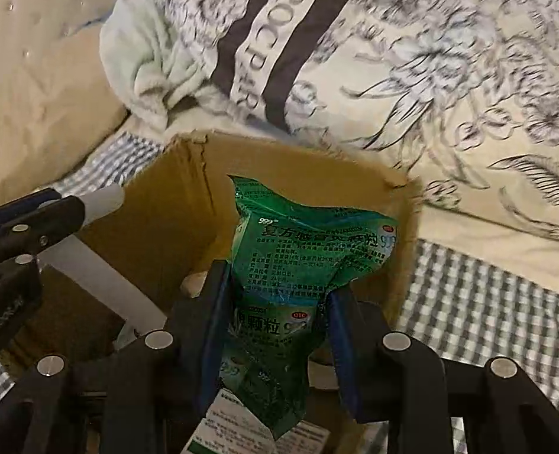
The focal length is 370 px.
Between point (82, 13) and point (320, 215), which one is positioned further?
point (82, 13)

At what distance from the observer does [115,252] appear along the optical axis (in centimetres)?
28.8

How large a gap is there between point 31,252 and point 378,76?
389 mm

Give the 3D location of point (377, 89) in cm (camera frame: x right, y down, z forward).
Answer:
(11.4, -15.6, 38.9)

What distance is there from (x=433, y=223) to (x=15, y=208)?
1.400 ft

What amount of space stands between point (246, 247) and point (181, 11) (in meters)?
0.538

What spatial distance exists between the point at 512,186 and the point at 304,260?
0.366 metres

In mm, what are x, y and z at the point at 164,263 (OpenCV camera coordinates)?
(-114, 38, 353)

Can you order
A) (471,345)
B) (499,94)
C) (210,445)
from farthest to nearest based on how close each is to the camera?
1. (499,94)
2. (471,345)
3. (210,445)

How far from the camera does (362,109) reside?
1.311ft

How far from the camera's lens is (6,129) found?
45.8 cm

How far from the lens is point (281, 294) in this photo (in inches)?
4.22

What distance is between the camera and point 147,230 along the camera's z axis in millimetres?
319

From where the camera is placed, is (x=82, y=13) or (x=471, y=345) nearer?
(x=471, y=345)

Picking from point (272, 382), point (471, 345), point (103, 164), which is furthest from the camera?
point (103, 164)

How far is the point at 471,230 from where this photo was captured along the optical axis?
413mm

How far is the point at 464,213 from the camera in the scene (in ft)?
1.381

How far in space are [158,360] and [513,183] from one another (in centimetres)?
41.8

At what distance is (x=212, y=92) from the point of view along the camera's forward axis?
0.583 m

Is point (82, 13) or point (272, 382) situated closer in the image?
point (272, 382)

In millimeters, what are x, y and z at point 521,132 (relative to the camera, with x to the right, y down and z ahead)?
(279, -99, 343)

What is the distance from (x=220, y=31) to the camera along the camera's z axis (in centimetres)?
45.6
